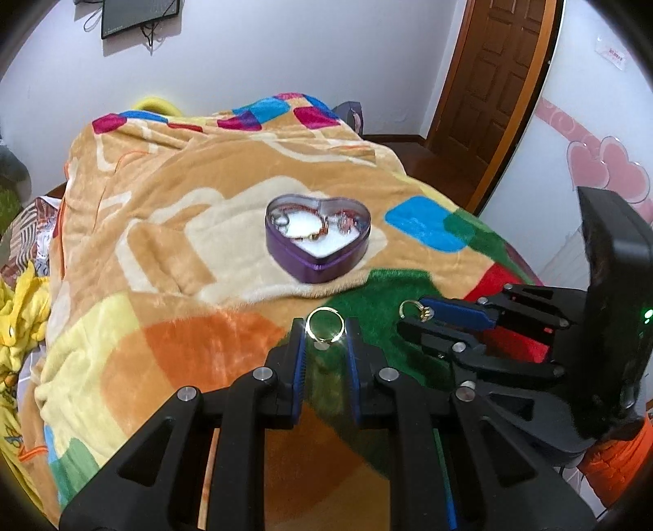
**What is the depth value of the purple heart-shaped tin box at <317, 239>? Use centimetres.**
22.6

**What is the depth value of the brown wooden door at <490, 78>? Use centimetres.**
112.3

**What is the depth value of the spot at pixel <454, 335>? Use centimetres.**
12.9

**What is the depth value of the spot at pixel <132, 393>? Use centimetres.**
9.4

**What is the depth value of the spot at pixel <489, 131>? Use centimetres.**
135.8

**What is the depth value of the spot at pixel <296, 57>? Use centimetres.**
105.4

